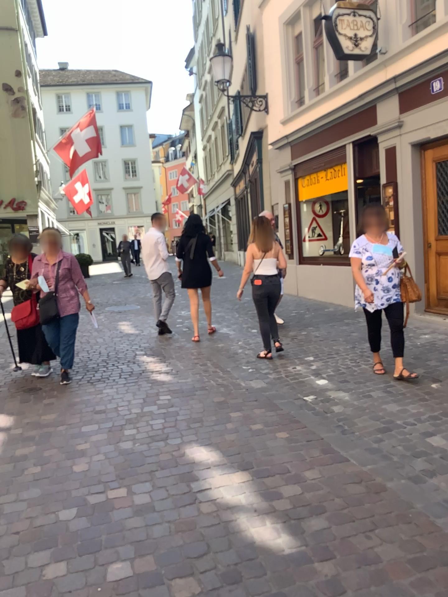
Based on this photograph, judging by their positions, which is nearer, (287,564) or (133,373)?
(287,564)

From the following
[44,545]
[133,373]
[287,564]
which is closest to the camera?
[287,564]

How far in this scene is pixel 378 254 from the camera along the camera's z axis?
4.34 m

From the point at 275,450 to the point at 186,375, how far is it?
1.88m

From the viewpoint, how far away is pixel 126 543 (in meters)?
2.22

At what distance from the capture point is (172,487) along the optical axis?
269cm

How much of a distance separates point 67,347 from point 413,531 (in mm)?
3627

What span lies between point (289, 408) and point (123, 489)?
1600mm

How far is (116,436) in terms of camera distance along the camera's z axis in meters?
3.44

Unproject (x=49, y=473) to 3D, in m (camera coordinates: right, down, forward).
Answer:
(-1.05, 1.05, 2.95)

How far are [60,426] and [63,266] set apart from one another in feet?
5.99

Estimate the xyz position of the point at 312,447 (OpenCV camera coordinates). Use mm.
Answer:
(557, 959, 3137)

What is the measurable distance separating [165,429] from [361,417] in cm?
142

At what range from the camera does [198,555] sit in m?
2.11

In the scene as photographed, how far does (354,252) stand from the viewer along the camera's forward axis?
4.41m

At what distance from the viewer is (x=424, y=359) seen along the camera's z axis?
15.2 feet

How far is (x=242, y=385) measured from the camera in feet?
14.9

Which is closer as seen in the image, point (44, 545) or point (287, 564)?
point (287, 564)

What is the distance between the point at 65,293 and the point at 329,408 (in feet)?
9.00

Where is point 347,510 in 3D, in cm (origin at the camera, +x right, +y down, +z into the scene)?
(60, 104, 241)

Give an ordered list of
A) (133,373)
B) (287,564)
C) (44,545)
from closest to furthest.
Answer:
1. (287,564)
2. (44,545)
3. (133,373)

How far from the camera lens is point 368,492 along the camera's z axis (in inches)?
101
